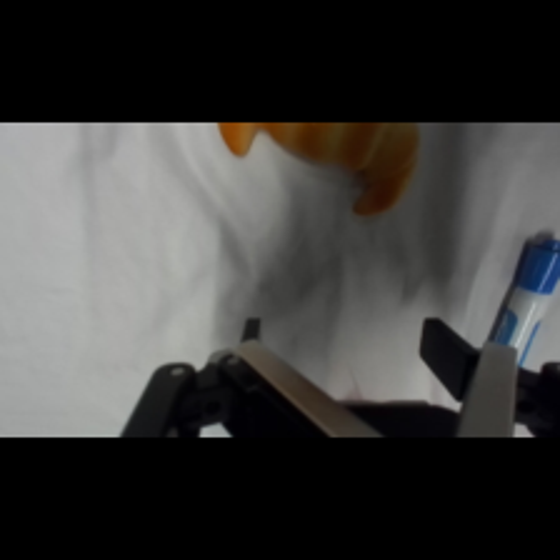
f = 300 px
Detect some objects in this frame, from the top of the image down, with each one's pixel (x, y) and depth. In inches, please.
1. orange croissant: [386, 153], 6.1 in
2. blue and white marker: [536, 281], 7.0 in

